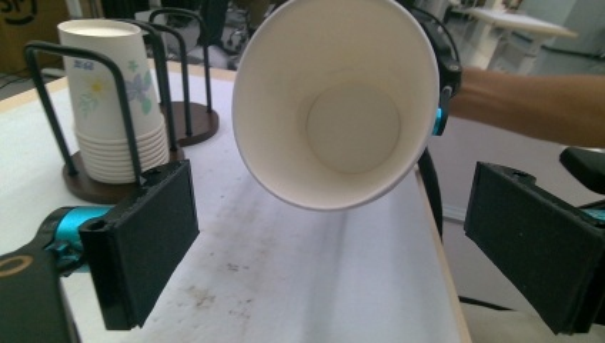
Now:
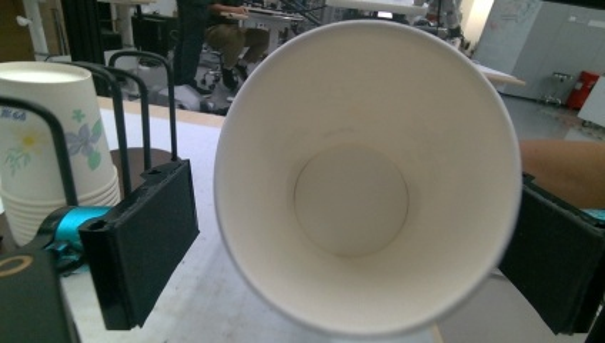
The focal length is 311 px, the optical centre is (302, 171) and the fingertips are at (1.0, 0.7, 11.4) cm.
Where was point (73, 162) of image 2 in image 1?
[131, 106]
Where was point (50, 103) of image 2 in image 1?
[111, 54]
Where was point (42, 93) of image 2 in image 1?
[104, 46]
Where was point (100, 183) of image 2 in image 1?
[152, 127]
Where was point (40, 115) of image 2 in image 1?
[105, 63]
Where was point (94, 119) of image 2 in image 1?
[145, 69]
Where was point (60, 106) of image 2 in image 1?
[118, 57]
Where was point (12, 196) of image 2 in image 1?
[85, 135]
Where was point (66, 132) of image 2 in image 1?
[125, 79]
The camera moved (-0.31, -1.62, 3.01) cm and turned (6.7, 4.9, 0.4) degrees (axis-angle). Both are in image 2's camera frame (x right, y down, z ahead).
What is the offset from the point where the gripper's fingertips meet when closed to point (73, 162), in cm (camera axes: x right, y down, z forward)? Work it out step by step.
In image 1: (131, 106)
Lens distortion: small
Without the rotation = (131, 106) rotated by (-6.7, -4.9, -0.4) degrees = (98, 142)
Parallax in x = 98 - 73 = 25 px
Pixels from centre = 98 - 302 = -204 px
Depth = (focal length * move right - pixels from centre * move ahead) / parallax = (311 * (-0.31) - (-204) * 3.01) / 25 = (-96.41 - (-614.04)) / 25 = 517.63 / 25 = 20.7 cm
Right of the camera ~ -15.5 cm
Down from the camera ~ -0.6 cm
Offset = (right, down, depth) - fingertips = (-15.5, -0.6, 20.7) - (1.0, 0.7, 11.4) = (-16.5, -1.3, 9.3) cm
Between the fingers? no
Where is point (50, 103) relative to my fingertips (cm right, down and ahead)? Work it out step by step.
In image 1: (111, 54)
Lens distortion: small
Without the rotation = (111, 54) rotated by (-6.7, -4.9, -0.4) degrees = (80, 90)
Parallax in x = 80 - 50 = 30 px
Pixels from centre = 80 - 302 = -222 px
Depth = (focal length * move right - pixels from centre * move ahead) / parallax = (311 * (-0.31) - (-222) * 3.01) / 30 = (-96.41 - (-668.22)) / 30 = 571.81 / 30 = 19.1 cm
Right of the camera ~ -15.7 cm
Down from the camera ~ -4.2 cm
Offset = (right, down, depth) - fingertips = (-15.7, -4.2, 19.1) - (1.0, 0.7, 11.4) = (-16.7, -4.9, 7.7) cm
Between the fingers? no
